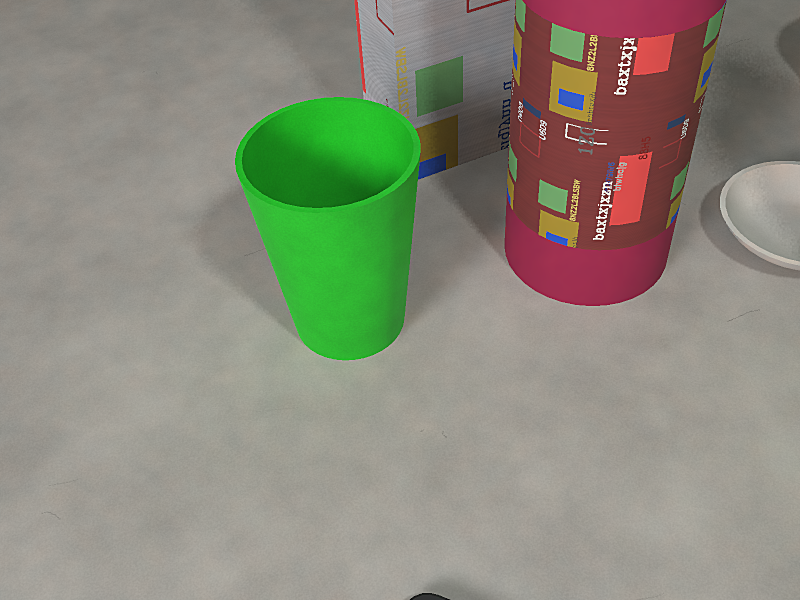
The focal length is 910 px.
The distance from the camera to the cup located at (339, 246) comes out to 38 cm.
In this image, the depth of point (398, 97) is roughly 50 cm.
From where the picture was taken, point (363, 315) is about 43 cm away.
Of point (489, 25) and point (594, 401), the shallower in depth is point (594, 401).
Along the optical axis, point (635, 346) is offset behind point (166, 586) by 7 cm.
